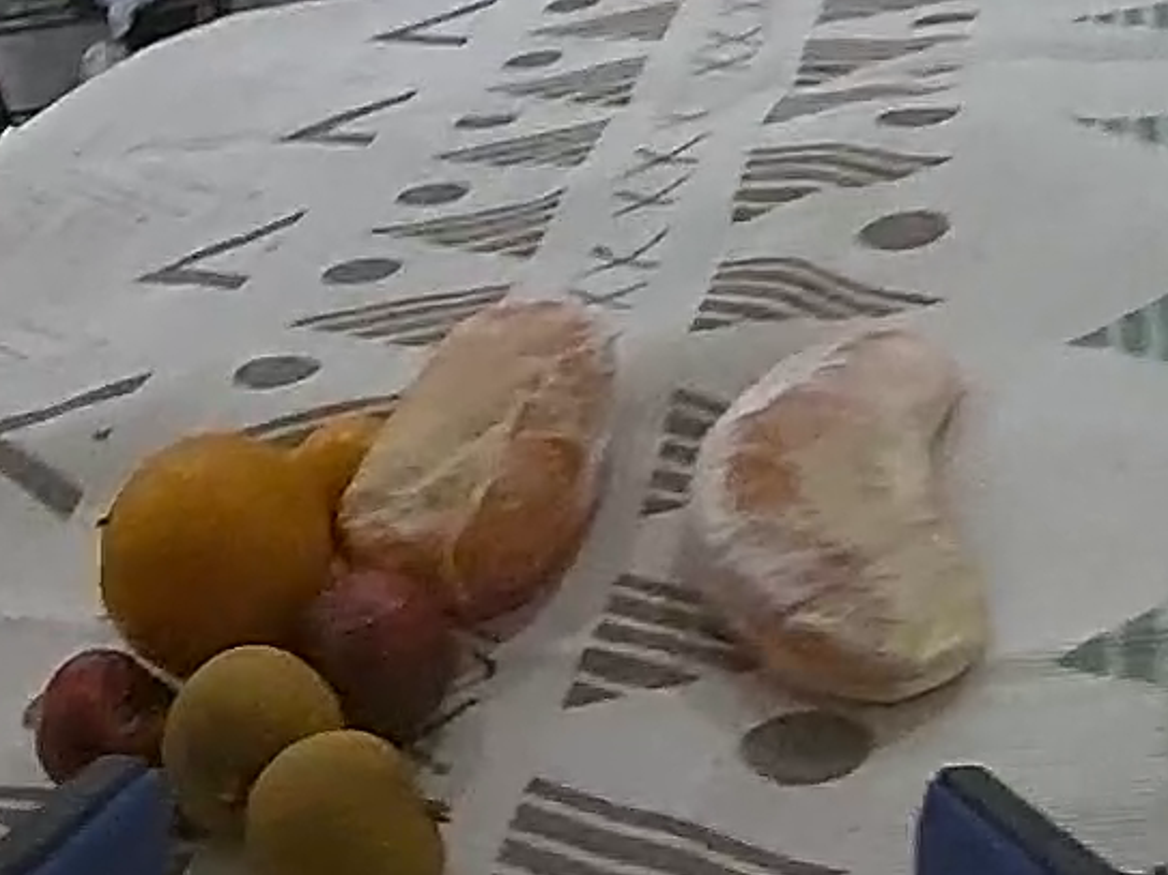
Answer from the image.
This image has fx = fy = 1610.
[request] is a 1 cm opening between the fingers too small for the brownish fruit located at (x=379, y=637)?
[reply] Yes
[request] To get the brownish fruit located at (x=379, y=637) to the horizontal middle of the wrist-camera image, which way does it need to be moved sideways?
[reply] right
